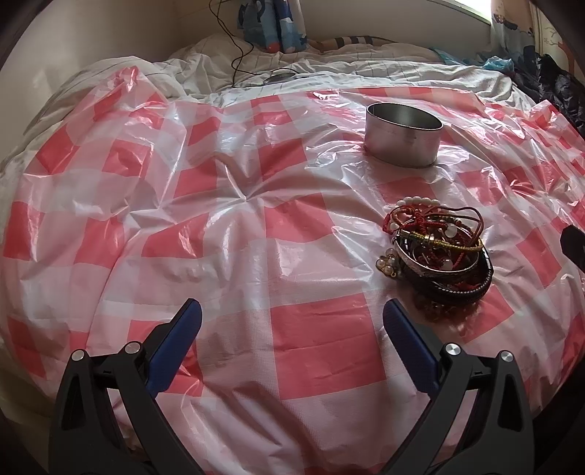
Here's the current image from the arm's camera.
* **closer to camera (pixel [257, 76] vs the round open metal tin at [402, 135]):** The round open metal tin at [402, 135]
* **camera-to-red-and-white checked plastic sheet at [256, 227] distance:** 145 millimeters
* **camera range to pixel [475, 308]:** 90 millimeters
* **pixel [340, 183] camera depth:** 165 millimeters
